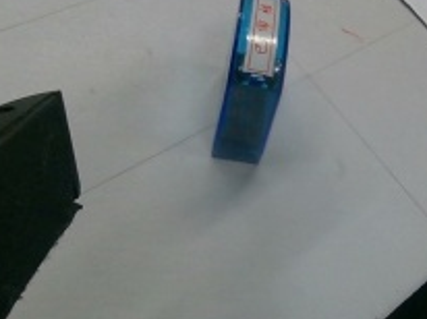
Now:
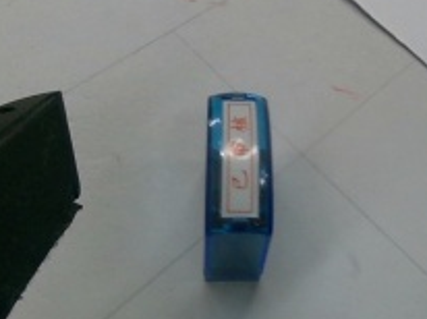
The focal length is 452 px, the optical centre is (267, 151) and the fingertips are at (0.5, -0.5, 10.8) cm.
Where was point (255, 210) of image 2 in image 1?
[271, 71]
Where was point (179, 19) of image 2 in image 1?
out of view
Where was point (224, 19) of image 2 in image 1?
out of view
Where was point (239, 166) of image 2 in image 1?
[262, 38]
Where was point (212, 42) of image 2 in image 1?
out of view
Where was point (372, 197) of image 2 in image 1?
[363, 119]
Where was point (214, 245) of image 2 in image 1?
[230, 107]
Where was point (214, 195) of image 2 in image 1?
[239, 58]
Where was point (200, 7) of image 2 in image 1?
out of view
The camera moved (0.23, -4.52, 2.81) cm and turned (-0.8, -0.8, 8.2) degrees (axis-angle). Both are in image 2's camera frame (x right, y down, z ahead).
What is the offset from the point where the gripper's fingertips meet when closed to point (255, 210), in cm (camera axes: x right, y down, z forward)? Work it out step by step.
In image 1: (271, 71)
Lens distortion: small
Without the rotation = (271, 71) rotated by (0.8, 0.8, -8.2) degrees = (265, 64)
Parallax in y = 64 - 210 = -146 px
Pixels from centre = 64 - 151 = -87 px
Depth = (focal length · move down - pixels from centre · move ahead) / parallax = (452 · (-4.52) - (-87) · 2.81) / (-146) = (-2043.04 - (-244.47)) / (-146) = -1798.57 / (-146) = 12.3 cm
Right of the camera = (x - centre x) · depth / focal length = (255 - 267) · 12.3 / 452 = -0.3 cm
Down from the camera = (y - centre y) · depth / focal length = (210 - 151) · 12.3 / 452 = 1.6 cm
From the fingertips = (right, down, depth) - fingertips = (-0.3, 1.6, 12.3) - (0.5, -0.5, 10.8) = (-0.8, 2.1, 1.5) cm
Between the fingers? no
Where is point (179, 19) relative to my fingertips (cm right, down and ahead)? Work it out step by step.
In image 1: out of view, so can't triangulate
Depth by eye ≈ 22.7 cm
Right of the camera = (x - centre x) · depth / focal length = (179 - 267) · 22.7 / 452 = -4.4 cm
Down from the camera = (y - centre y) · depth / focal length = (19 - 151) · 22.7 / 452 = -6.6 cm
From the fingertips = (right, down, depth) - fingertips = (-4.4, -6.6, 22.7) - (0.5, -0.5, 10.8) = (-4.9, -6.1, 11.9) cm
Between the fingers? no
